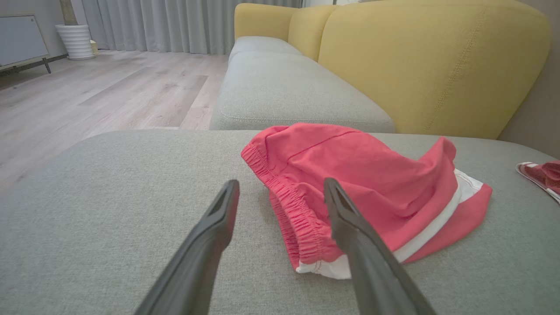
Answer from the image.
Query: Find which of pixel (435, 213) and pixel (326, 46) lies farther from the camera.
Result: Pixel (326, 46).
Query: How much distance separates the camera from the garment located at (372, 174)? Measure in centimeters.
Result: 20 cm.
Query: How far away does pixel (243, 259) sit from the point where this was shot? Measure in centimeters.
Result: 19 cm.
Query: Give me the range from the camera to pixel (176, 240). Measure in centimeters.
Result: 20 cm.
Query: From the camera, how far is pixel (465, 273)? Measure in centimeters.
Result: 19 cm.
